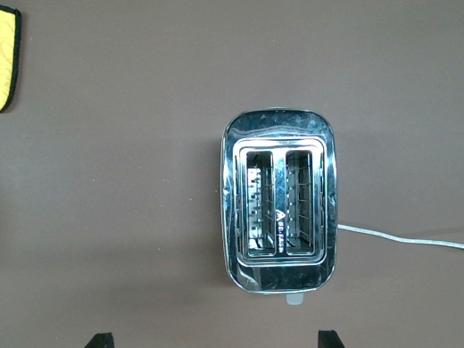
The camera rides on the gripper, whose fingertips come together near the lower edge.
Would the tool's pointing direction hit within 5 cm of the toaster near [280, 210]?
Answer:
No
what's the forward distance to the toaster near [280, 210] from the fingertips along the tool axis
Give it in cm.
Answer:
About 30.5 cm
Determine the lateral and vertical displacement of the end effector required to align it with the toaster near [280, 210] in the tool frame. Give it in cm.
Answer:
6.9 cm to the right, 2.7 cm up
